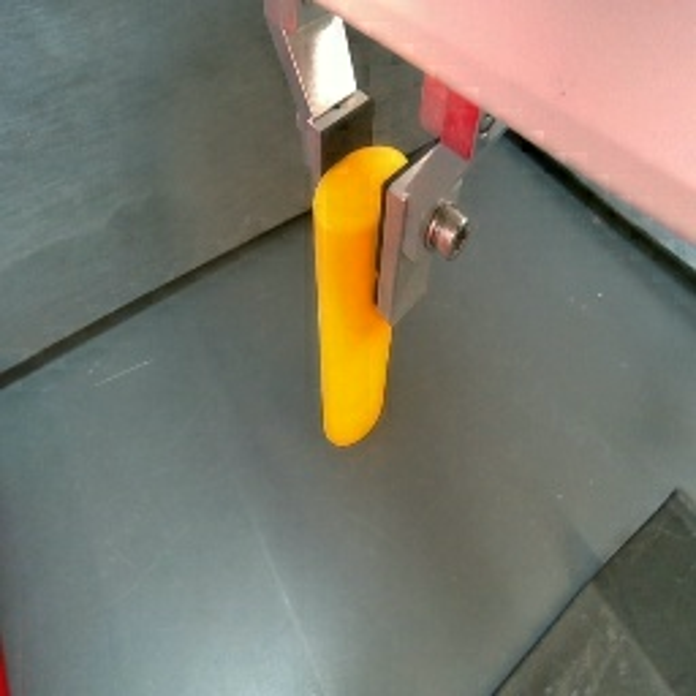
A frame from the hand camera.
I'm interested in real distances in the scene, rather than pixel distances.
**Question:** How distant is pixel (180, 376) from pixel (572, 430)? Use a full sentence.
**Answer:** distance from pixel (572, 430) to pixel (180, 376) is roughly 19.4 cm

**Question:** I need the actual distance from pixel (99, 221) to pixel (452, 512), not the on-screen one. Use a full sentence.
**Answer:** In the real scene, pixel (99, 221) and pixel (452, 512) are separated by 20.8 cm, point to point.

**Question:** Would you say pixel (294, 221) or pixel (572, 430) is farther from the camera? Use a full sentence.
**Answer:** Between pixel (294, 221) and pixel (572, 430), the one lying at greater depth is pixel (294, 221).

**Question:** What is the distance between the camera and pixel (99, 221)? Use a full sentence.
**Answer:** The photo places pixel (99, 221) at a depth of 22.4 cm.

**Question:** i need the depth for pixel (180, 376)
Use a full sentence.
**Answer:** Along the camera's viewing axis, pixel (180, 376) is 21.9 cm out.

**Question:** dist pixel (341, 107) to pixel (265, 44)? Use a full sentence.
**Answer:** Measured in 3D, the distance from pixel (341, 107) to pixel (265, 44) is 14.7 cm.

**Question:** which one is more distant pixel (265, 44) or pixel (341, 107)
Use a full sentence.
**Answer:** Of pixel (265, 44) and pixel (341, 107), the one farther from the camera is pixel (265, 44).

